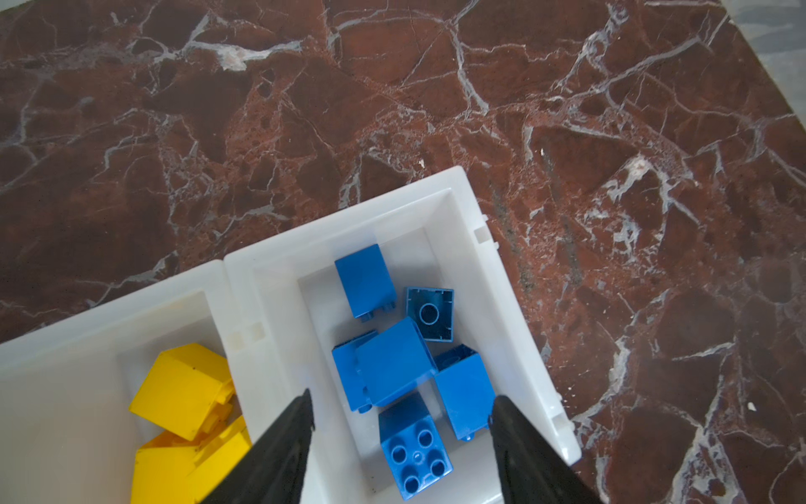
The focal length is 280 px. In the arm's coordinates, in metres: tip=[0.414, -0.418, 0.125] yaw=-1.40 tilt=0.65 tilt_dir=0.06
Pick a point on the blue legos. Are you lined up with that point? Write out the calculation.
Blue legos: at (395, 362)
Going straight down, the gripper lands at: (388, 367)
Gap right in the picture ≈ 0.004 m
Gap up in the picture ≈ 0.003 m
Picture right, in the arm's axes = (cos(yaw), sin(yaw)) = (cos(-1.40), sin(-1.40)) = (0.170, -0.985)
Picture up, in the arm's axes = (-sin(yaw), cos(yaw)) = (0.985, 0.170)
Move = gap right · picture right + gap up · picture up = 0.004 · (0.170, -0.985) + 0.003 · (0.985, 0.170) = (0.004, -0.003) m
Target = tip + move = (0.414, -0.418) + (0.004, -0.003) = (0.418, -0.421) m
Distance to move = √(0.004² + (-0.003)²) = 0.005 m
Lined up (within 0.02 m)? 0.005 < 0.02, so yes
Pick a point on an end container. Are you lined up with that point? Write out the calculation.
End container: at (480, 270)
Going straight down, the gripper lands at: (388, 367)
Gap right in the picture ≈ 0.044 m
Gap up in the picture ≈ 0.049 m
Picture right, in the arm's axes = (cos(yaw), sin(yaw)) = (cos(-1.40), sin(-1.40)) = (0.170, -0.985)
Picture up, in the arm's axes = (-sin(yaw), cos(yaw)) = (0.985, 0.170)
Move = gap right · picture right + gap up · picture up = 0.044 · (0.170, -0.985) + 0.049 · (0.985, 0.170) = (0.056, -0.035) m
Target = tip + move = (0.414, -0.418) + (0.056, -0.035) = (0.470, -0.453) m
Distance to move = √(0.056² + (-0.035)²) = 0.066 m
Lined up (within 0.02 m)? 0.066 ≥ 0.02, so no
